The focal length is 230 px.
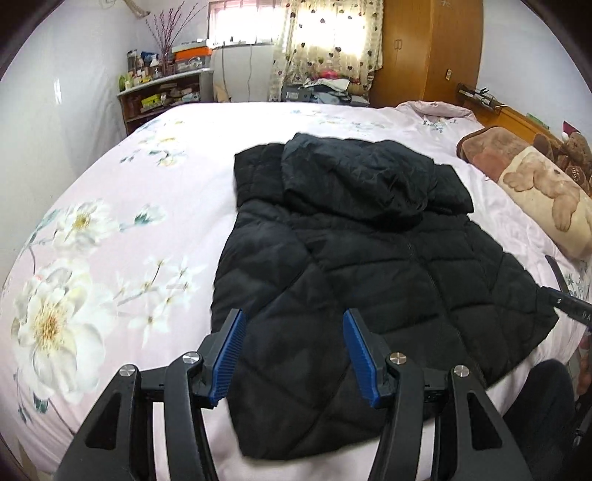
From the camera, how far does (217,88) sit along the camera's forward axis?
145.2cm

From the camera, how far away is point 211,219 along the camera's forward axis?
1.073ft

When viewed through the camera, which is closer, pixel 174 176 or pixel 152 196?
pixel 152 196

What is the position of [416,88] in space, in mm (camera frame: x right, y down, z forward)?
(842, -1130, 1067)

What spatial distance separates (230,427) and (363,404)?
0.11m

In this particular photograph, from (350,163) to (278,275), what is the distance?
226 mm

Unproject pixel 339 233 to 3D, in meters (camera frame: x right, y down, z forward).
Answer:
(0.057, -0.025, 0.271)

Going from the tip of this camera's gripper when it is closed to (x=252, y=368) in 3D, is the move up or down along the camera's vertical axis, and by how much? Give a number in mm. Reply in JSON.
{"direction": "down", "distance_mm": 43}

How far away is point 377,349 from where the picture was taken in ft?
0.26

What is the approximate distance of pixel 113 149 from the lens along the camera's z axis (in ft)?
1.55

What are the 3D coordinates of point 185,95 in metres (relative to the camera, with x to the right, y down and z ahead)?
(-0.799, -1.186, 1.251)

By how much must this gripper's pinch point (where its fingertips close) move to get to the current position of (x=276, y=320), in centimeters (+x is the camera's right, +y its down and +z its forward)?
(-1.2, 1.7, 4.1)

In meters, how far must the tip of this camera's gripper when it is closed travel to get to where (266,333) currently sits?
0.04

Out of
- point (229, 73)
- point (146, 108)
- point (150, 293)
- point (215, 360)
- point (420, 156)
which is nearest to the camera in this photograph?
point (215, 360)

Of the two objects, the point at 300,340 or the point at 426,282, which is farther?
the point at 426,282

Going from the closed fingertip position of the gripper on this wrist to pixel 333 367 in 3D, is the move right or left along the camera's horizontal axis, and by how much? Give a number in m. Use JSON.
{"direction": "right", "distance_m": 0.034}

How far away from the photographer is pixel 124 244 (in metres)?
0.27

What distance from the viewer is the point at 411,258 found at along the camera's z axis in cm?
25.8

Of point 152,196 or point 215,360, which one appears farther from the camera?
point 152,196

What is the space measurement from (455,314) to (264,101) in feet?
6.81

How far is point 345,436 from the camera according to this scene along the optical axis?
120mm

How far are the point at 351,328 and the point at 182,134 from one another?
0.72 metres

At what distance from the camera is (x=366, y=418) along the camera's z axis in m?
0.13

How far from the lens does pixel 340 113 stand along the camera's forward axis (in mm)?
915

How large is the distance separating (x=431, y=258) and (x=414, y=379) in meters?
0.25

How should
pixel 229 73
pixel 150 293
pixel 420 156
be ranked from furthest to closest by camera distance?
1. pixel 229 73
2. pixel 420 156
3. pixel 150 293

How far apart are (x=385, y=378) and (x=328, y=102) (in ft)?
5.90
